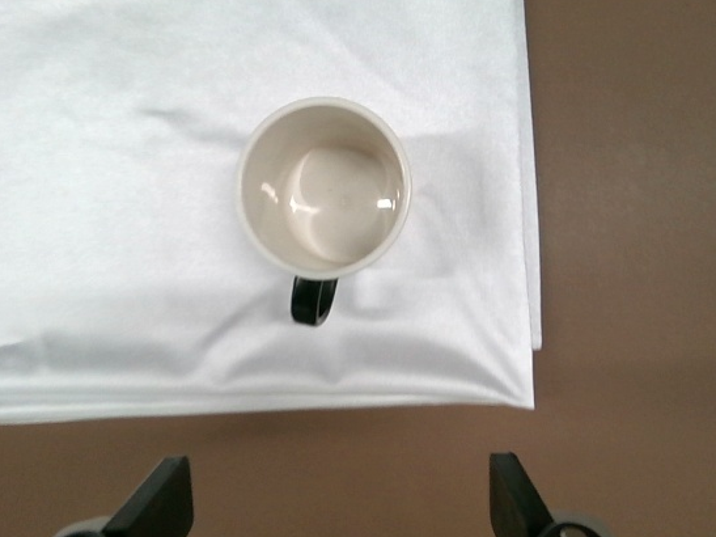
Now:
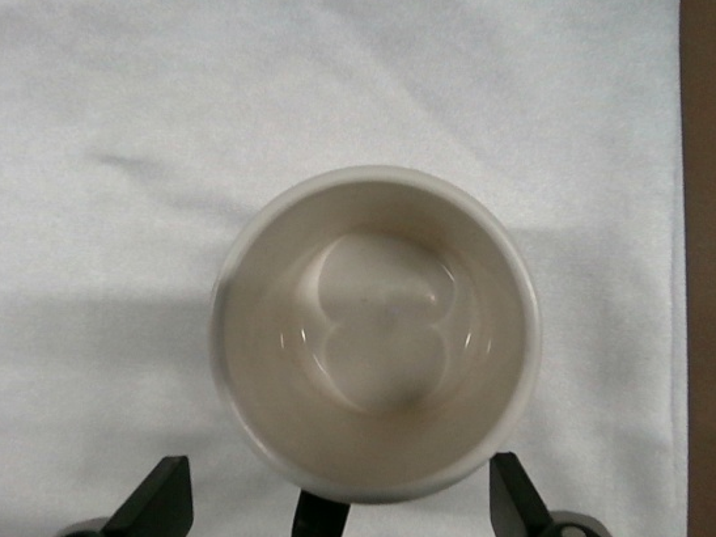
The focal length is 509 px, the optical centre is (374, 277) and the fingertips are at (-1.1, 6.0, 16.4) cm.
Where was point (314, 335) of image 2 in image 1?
[301, 216]
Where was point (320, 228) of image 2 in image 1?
[294, 144]
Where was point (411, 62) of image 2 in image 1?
[348, 27]
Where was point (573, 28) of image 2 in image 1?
out of view
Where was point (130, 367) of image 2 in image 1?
[184, 248]
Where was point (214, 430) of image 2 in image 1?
[242, 284]
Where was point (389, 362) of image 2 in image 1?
[349, 229]
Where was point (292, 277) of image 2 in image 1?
[282, 178]
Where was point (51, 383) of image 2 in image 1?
[134, 262]
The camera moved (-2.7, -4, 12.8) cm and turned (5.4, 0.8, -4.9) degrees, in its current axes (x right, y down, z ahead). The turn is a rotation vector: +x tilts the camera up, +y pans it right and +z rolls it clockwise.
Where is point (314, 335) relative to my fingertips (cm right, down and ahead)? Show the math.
Match in image 1: (301, 216)
Lens distortion: small
Without the rotation = (301, 216) rotated by (-5.4, -0.8, 4.9) degrees = (298, 258)
Shift in y = 258 - 335 = -77 px
Pixels from centre = 258 - 277 = -19 px
Depth = (focal length * move down - pixels from centre * move ahead) / shift = (509 * (-4) - (-19) * 12.8) / (-77) = (-2036 - (-243.2)) / (-77) = -1792.8 / (-77) = 23.3 cm
Right of the camera = (x - centre x) * depth / focal length = (314 - 374) * 23.3 / 509 = -2.7 cm
Down from the camera = (y - centre y) * depth / focal length = (335 - 277) * 23.3 / 509 = 2.7 cm
From the fingertips = (right, down, depth) - fingertips = (-2.7, 2.7, 23.3) - (-1.1, 6.0, 16.4) = (-1.6, -3.3, 6.9) cm
Between the fingers? no
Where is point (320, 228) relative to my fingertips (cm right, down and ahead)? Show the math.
Match in image 1: (294, 144)
Lens distortion: small
Without the rotation = (294, 144) rotated by (-5.4, -0.8, 4.9) degrees = (298, 187)
Shift in y = 187 - 228 = -41 px
Pixels from centre = 187 - 277 = -90 px
Depth = (focal length * move down - pixels from centre * move ahead) / shift = (509 * (-4) - (-90) * 12.8) / (-41) = (-2036 - (-1152)) / (-41) = -884 / (-41) = 21.6 cm
Right of the camera = (x - centre x) * depth / focal length = (320 - 374) * 21.6 / 509 = -2.3 cm
Down from the camera = (y - centre y) * depth / focal length = (228 - 277) * 21.6 / 509 = -2.1 cm
From the fingertips = (right, down, depth) - fingertips = (-2.3, -2.1, 21.6) - (-1.1, 6.0, 16.4) = (-1.2, -8.1, 5.2) cm
Between the fingers? no
